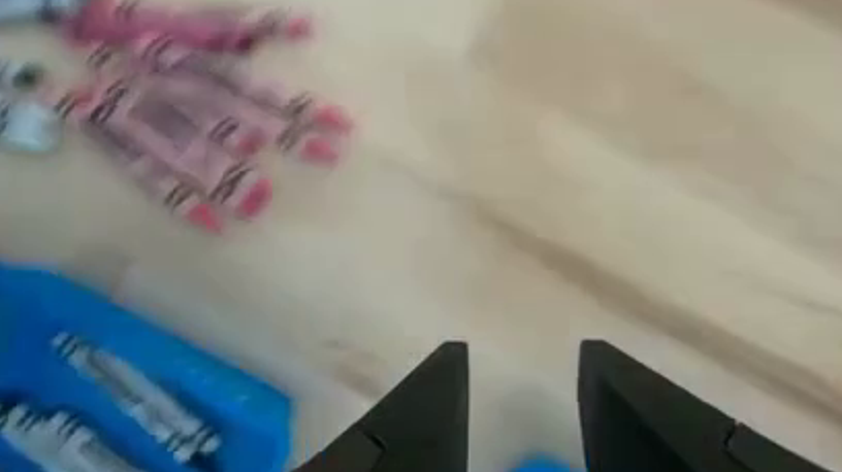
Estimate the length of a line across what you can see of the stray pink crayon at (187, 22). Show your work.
Real size: about 9.8 cm
Edges: (75, 15), (308, 31)
Size in pixels = sqrt((308 - 75)^2 + (31 - 15)^2) = 234 px
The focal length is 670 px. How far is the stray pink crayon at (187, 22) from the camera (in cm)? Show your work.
Distance from the camera = focal length * real size / size in pixels = 670 * 9.8 / 234 = 28.1 cm
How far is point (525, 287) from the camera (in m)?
0.270
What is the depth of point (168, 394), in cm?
28.0
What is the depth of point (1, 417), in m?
0.286
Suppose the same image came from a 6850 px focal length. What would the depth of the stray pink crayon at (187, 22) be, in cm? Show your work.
Distance from the camera = focal length * real size / size in pixels = 6850 * 9.8 / 234 = 286.9 cm
